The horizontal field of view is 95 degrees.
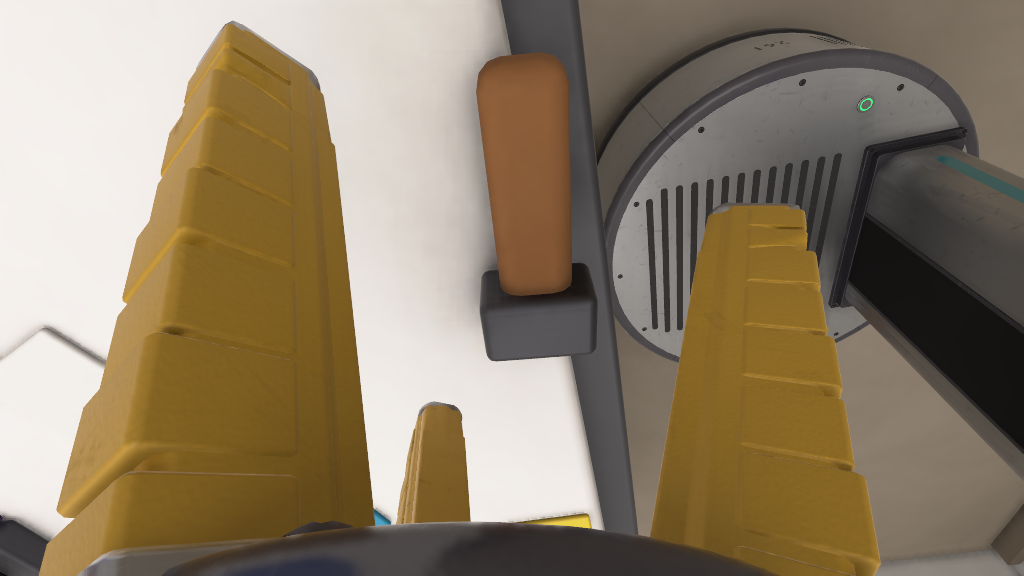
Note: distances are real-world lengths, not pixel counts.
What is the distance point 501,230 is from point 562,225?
21mm

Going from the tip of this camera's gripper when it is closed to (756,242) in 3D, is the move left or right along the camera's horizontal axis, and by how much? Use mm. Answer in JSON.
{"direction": "right", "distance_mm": 60}

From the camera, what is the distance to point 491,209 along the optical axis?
0.163 meters

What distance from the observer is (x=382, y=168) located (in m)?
0.169

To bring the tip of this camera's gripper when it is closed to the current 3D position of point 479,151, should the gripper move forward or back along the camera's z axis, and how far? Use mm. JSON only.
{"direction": "forward", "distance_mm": 31}

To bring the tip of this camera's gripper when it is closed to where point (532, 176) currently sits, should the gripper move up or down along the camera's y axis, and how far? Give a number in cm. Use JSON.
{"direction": "up", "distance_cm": 2.9}

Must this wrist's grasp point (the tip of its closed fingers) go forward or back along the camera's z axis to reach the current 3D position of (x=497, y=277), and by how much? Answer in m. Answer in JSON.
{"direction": "forward", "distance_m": 0.052}

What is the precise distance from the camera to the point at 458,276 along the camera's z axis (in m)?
0.198

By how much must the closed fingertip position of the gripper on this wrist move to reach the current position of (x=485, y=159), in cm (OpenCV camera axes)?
(-0.3, -3.5, 1.6)

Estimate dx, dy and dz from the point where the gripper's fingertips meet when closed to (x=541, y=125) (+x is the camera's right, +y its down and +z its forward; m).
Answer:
(0.015, -0.042, 0.004)

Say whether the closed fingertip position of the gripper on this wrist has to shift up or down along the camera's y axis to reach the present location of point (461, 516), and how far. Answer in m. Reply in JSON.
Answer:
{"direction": "down", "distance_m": 0.061}

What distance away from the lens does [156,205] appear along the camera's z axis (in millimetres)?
69

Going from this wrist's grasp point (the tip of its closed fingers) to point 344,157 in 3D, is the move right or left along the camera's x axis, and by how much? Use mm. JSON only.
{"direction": "left", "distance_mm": 54}

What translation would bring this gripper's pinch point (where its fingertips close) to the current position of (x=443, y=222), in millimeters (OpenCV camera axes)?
(-21, -19, 47)

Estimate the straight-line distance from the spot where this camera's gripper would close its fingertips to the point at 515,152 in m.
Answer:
0.037

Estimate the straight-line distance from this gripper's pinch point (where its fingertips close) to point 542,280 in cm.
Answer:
4.1

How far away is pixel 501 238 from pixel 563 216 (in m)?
0.023

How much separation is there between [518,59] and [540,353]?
10.6 cm

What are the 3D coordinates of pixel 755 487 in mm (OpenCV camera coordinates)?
(32, 26, 62)

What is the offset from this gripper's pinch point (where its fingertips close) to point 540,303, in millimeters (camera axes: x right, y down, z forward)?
(16, 12, 38)
